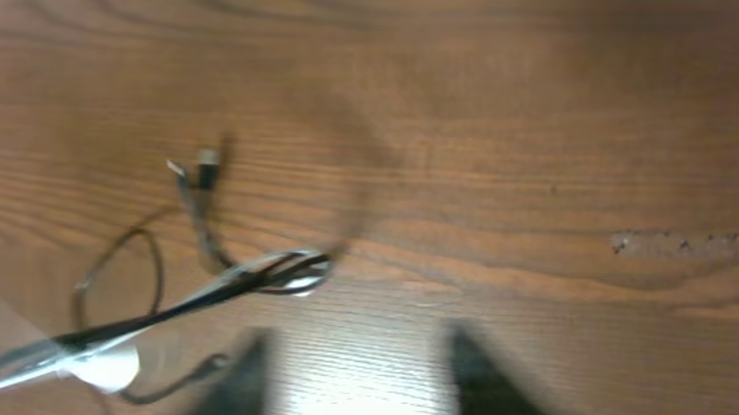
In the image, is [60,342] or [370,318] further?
[60,342]

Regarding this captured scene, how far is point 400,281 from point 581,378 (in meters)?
0.14

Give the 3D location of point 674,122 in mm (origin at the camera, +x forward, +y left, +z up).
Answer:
(310, -204, 57)

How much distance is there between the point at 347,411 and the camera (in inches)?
13.88

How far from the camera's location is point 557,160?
325mm

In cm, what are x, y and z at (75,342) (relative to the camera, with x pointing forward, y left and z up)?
(41.3, 27.9, -12.8)

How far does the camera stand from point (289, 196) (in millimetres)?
370

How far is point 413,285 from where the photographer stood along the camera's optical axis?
345 mm

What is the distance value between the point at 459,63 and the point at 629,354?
0.778 ft

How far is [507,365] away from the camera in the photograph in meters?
0.33

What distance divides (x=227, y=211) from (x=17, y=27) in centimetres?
31.2

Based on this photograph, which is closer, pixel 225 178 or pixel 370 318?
pixel 370 318

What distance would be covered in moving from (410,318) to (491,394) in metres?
0.28

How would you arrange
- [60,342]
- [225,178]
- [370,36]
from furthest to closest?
[60,342]
[225,178]
[370,36]

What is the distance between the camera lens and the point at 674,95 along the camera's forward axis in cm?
31.0

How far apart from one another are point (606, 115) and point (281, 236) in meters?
0.26

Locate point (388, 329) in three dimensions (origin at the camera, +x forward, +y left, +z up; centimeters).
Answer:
(34.8, -1.4, -9.4)

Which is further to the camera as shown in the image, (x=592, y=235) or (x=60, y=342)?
(x=60, y=342)

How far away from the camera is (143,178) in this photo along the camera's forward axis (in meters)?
0.40

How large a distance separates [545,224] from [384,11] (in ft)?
0.67

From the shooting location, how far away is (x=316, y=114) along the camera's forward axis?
0.37 m

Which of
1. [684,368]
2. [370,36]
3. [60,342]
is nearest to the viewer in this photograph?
[684,368]

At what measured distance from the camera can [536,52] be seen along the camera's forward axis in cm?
33.1
